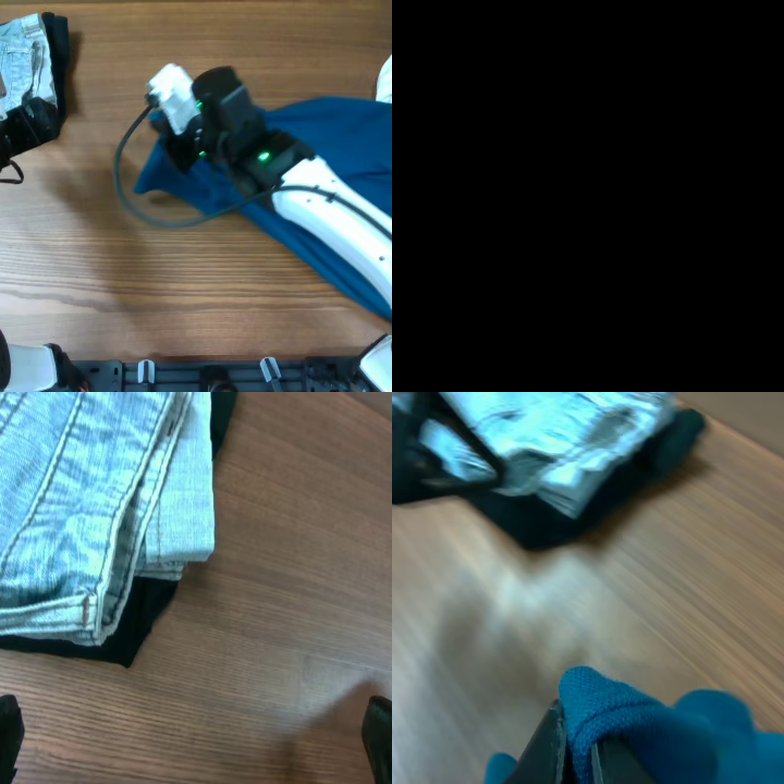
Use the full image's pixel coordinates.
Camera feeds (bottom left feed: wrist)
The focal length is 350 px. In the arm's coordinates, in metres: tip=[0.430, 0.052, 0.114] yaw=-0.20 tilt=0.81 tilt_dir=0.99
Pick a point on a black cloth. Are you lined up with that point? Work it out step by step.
Black cloth: at (136, 627)
Where the gripper would land if lowered straight down: (115, 700)
Gap right in the picture ≈ 0.005 m
Gap up in the picture ≈ 0.041 m
Picture right, in the arm's axes = (cos(yaw), sin(yaw)) = (cos(-0.20), sin(-0.20)) = (0.980, -0.199)
Picture up, in the arm's axes = (-sin(yaw), cos(yaw)) = (0.199, 0.980)
Move = gap right · picture right + gap up · picture up = 0.005 · (0.980, -0.199) + 0.041 · (0.199, 0.980) = (0.013, 0.039) m
Goal = tip + move = (0.430, 0.052) + (0.013, 0.039) = (0.443, 0.091) m
Length of the move = √(0.013² + 0.039²) = 0.041 m
Lined up (within 0.02 m)? 0.041 ≥ 0.02, so no
